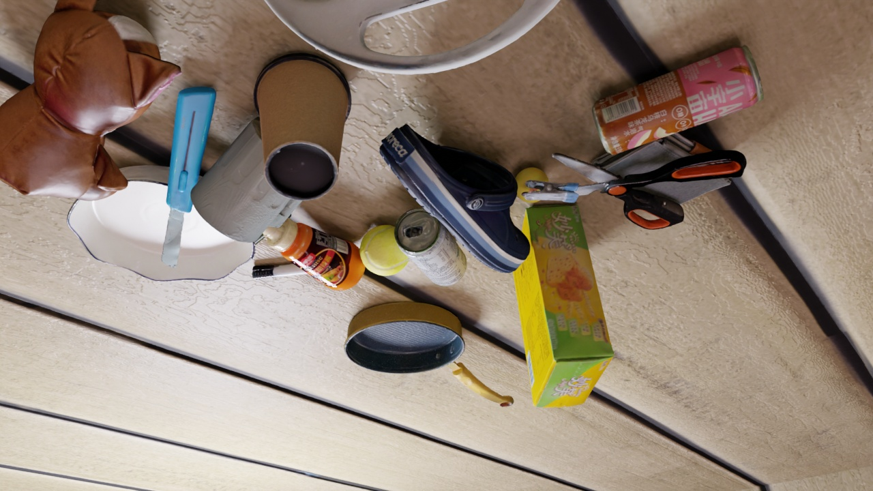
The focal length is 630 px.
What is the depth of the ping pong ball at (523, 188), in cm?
71.7
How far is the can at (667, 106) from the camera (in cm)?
60.8
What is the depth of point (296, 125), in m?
0.521
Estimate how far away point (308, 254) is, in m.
0.749
